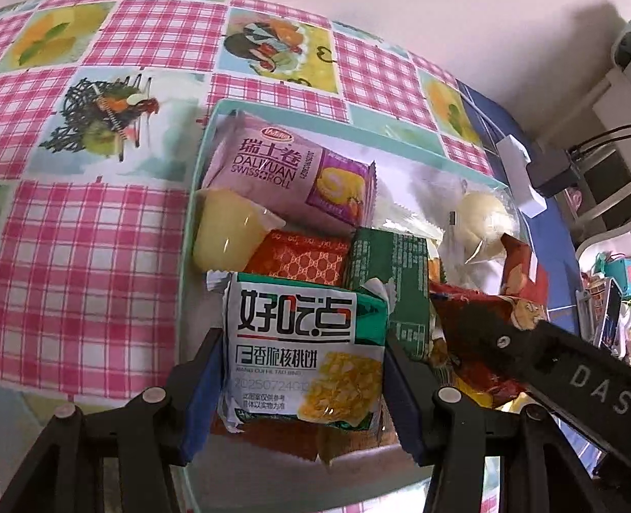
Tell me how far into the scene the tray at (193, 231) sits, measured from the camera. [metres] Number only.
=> 0.142
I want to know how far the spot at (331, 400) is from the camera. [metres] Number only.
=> 0.099
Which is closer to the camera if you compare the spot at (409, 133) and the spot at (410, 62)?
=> spot at (409, 133)
